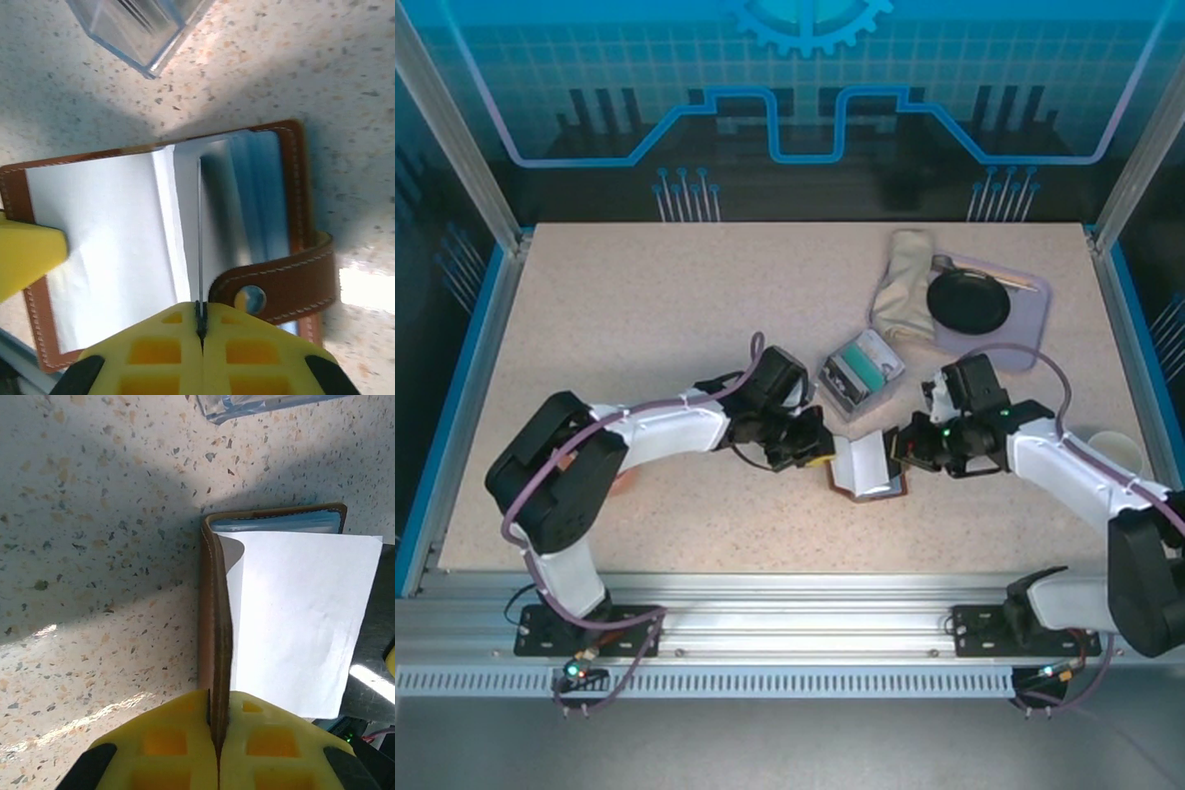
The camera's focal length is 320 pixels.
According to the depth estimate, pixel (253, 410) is 117 millimeters from the camera.
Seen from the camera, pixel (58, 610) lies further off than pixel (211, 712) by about 31 millimeters.
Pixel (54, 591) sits 99 millimeters from the camera.
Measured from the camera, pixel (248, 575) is 126 millimeters away.
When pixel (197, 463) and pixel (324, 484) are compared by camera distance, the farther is pixel (324, 484).
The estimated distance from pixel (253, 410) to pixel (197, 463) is 31 millimeters.
